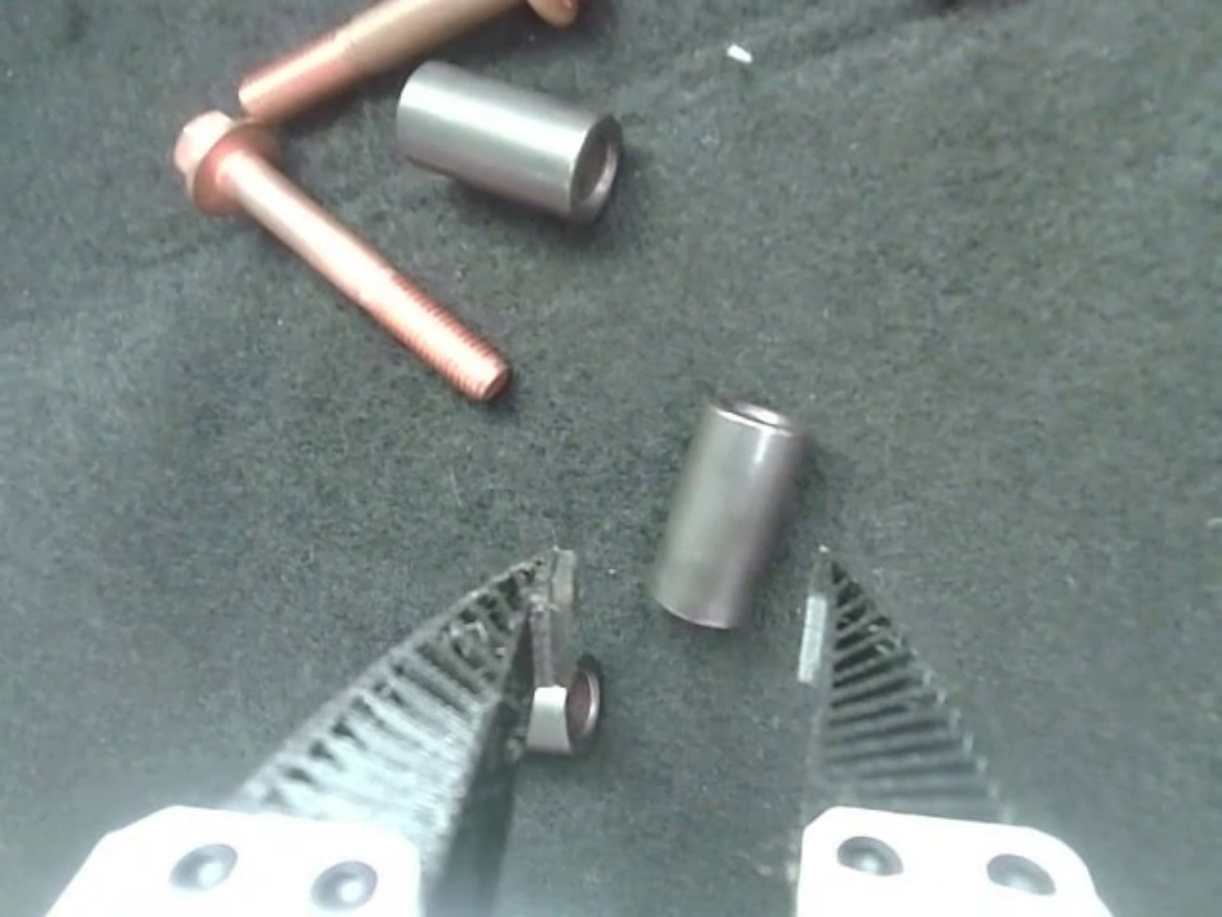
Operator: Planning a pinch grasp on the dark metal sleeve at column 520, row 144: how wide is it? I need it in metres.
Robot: 0.019 m
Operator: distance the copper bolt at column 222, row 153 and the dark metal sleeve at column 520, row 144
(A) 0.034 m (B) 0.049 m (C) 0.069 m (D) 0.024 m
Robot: (C)
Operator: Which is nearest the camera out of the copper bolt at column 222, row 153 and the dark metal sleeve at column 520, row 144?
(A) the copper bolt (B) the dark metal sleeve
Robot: (B)
